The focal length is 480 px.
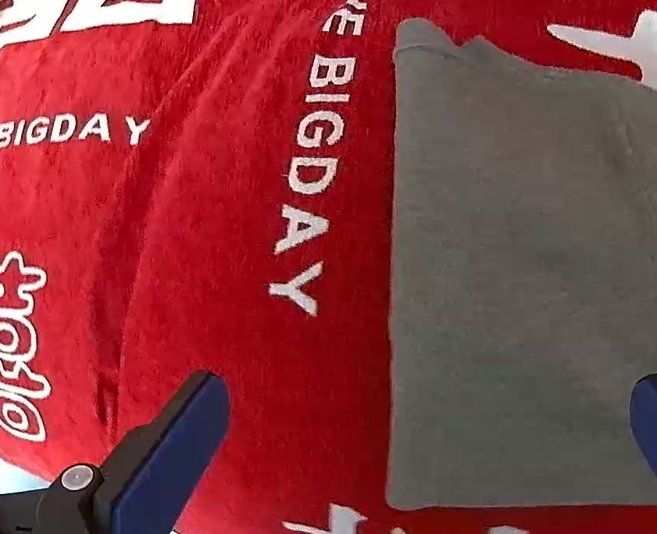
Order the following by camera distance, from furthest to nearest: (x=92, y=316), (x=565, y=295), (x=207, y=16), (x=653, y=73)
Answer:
(x=207, y=16) > (x=92, y=316) > (x=653, y=73) > (x=565, y=295)

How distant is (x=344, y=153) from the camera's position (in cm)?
32.8

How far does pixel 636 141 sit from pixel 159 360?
1.179ft

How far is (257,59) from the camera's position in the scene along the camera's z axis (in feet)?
1.208

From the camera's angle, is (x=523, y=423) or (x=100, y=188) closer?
(x=523, y=423)

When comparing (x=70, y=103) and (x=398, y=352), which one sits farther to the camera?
(x=70, y=103)

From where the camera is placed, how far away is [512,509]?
0.897 ft

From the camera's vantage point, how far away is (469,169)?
0.838ft

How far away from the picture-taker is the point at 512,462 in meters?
0.236

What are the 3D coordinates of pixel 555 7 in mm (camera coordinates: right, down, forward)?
(176, -211, 318)

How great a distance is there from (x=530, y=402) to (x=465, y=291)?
6.9 cm

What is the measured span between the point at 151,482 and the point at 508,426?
0.204 meters

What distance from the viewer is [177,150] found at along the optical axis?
0.380 metres

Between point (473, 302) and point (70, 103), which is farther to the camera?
point (70, 103)

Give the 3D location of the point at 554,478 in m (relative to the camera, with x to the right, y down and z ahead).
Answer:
(0.120, 0.121, 0.231)

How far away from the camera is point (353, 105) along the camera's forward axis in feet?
1.101

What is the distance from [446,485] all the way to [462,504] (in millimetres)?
16

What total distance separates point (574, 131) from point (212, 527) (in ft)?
1.264

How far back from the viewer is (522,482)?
23.6cm

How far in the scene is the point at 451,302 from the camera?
9.65 inches

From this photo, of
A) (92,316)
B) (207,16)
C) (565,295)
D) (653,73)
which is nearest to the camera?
(565,295)

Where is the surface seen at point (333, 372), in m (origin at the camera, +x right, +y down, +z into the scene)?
(0.002, 0.067, 0.306)

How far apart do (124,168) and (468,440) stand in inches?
13.02
